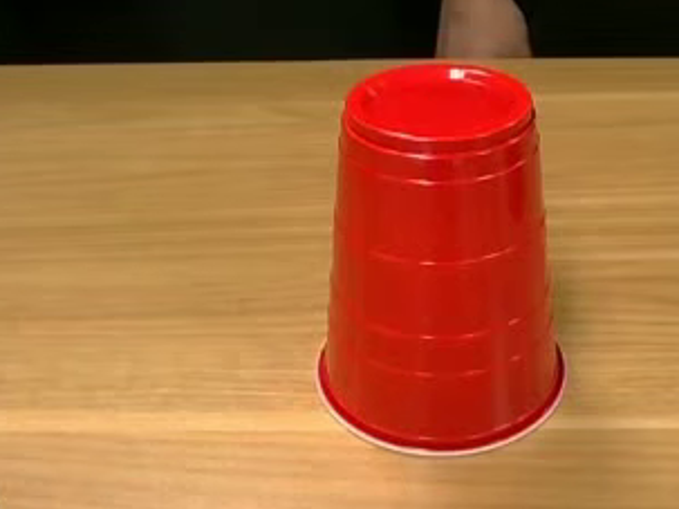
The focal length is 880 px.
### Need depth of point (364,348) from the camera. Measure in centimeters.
about 30 cm

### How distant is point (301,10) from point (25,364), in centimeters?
about 40 cm

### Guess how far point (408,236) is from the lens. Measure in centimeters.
about 27 cm

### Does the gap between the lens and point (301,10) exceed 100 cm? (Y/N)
N

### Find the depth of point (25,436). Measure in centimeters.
about 33 cm

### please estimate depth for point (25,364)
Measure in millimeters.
about 361 mm

